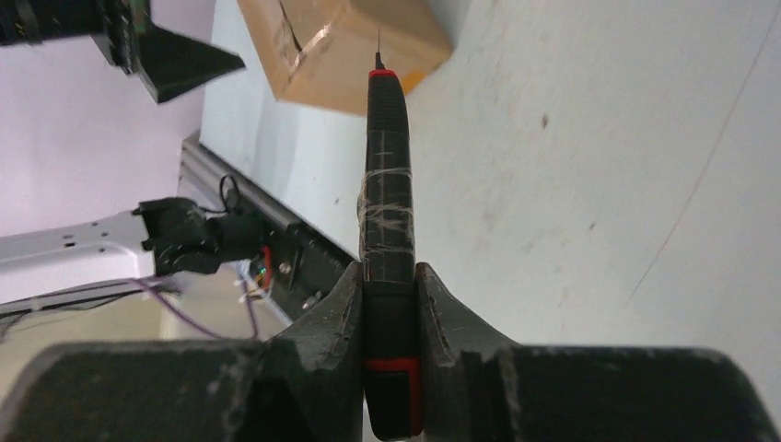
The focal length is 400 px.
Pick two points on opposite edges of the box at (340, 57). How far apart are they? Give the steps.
Actual size: about 15.0 cm
Endpoints: (260, 57), (448, 57)
Size in pixels = 448 - 260 = 188 px
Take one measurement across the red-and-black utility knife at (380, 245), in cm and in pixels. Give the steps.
Actual size: about 1.7 cm
Endpoints: (360, 247), (413, 244)
Size in pixels = sqrt((413 - 360)^2 + (247 - 244)^2) = 53 px
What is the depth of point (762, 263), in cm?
21.1
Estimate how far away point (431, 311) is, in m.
0.094
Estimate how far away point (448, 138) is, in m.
0.340
